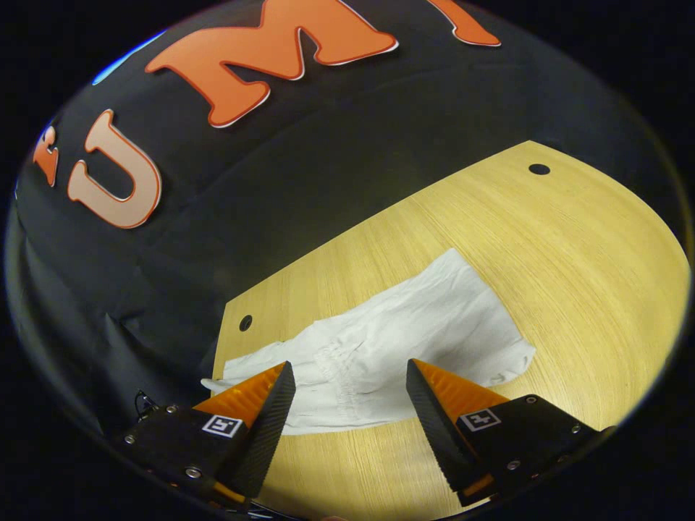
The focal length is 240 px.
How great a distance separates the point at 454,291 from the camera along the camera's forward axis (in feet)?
0.941

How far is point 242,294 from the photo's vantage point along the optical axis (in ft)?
2.141

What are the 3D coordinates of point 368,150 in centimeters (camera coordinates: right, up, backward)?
(4.1, 24.2, -40.4)

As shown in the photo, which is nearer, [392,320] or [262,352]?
[392,320]

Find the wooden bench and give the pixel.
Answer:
[573,260]

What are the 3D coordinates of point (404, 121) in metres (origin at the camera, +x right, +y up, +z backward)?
(0.111, 0.304, -0.362)

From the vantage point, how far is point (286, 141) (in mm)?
352

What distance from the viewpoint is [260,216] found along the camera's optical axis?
46.9 centimetres

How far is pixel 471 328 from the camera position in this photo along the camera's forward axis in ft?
0.780

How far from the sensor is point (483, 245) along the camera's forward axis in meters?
0.340

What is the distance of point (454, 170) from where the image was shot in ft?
1.565

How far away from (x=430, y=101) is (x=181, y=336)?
3.505ft

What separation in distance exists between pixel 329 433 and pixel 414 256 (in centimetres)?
37.7

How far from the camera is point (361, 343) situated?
1.054 ft

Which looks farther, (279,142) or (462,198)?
(462,198)

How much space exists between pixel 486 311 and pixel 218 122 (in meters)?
0.514

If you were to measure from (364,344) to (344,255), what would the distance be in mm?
254

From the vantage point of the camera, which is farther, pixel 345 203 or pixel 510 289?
pixel 345 203

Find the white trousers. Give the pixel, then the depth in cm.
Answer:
(384,354), 28.7 cm
